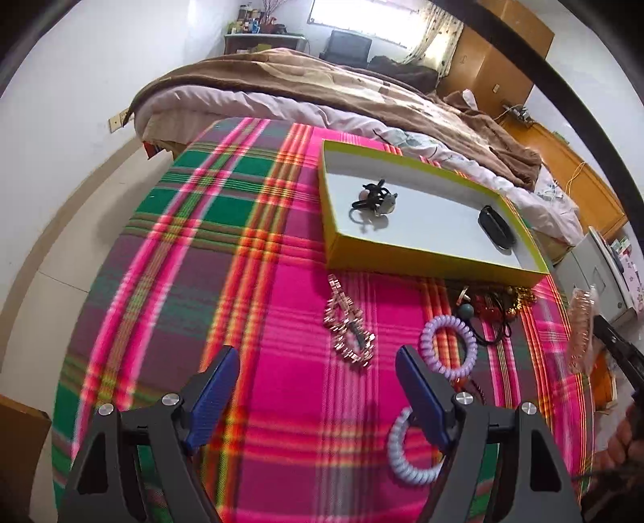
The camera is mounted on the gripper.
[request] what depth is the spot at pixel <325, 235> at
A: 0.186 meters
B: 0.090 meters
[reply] A
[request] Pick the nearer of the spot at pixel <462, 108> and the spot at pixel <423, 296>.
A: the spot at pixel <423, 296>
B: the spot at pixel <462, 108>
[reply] A
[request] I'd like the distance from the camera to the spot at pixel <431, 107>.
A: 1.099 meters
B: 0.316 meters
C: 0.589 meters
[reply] A
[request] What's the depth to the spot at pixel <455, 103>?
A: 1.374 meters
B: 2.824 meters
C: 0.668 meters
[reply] A
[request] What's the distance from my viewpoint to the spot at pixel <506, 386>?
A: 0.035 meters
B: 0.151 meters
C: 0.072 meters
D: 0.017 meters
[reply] B
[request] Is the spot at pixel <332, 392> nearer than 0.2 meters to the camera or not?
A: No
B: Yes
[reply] B
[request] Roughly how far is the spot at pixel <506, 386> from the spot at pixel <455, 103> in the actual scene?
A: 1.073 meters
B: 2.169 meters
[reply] B
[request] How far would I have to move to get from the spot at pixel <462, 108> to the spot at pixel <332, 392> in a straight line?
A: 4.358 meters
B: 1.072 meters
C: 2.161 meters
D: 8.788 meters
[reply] C
